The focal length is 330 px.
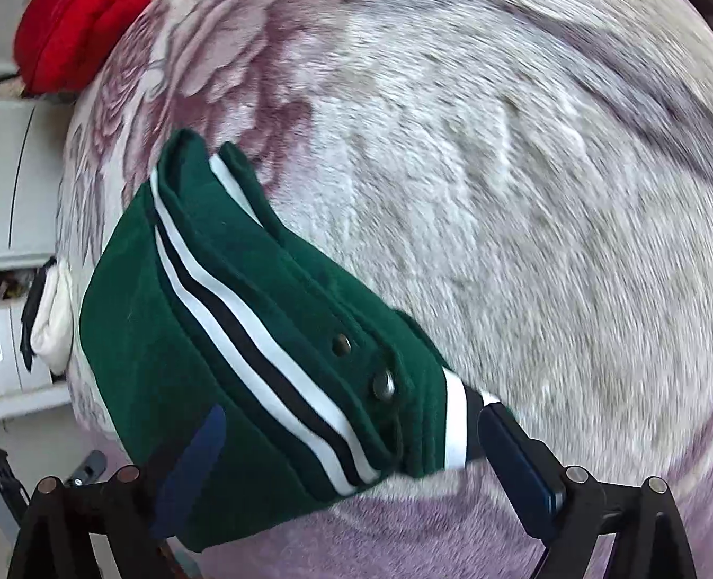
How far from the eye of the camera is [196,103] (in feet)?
0.93

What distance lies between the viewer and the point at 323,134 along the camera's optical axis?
0.673 ft

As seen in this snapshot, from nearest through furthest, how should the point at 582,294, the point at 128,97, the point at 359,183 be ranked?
the point at 582,294
the point at 359,183
the point at 128,97

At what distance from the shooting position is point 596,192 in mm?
129

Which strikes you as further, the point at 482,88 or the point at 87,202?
the point at 87,202

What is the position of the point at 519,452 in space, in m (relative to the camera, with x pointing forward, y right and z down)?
(0.077, 0.047, 0.045)

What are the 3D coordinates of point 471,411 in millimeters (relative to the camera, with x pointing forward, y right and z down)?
(147, 57, 59)

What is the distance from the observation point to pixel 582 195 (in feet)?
0.44

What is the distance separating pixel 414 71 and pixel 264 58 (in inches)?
5.90

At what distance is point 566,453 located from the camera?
0.456 ft

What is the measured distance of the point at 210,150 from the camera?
26.6 cm

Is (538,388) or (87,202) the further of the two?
(87,202)

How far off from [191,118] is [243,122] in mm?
99

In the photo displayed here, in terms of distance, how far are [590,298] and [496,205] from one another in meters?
0.07

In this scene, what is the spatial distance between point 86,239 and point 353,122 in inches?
24.64

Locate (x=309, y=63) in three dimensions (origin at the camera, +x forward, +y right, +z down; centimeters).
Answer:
(20.9, -3.5, -17.7)

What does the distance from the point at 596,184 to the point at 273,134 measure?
220mm

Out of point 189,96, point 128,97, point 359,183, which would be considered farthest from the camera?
point 128,97

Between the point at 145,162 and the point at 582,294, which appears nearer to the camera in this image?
the point at 582,294

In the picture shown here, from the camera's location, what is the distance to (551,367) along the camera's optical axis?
0.15m

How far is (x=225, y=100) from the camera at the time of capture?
256 millimetres

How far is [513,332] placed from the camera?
0.510 ft

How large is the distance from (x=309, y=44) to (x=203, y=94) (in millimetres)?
142
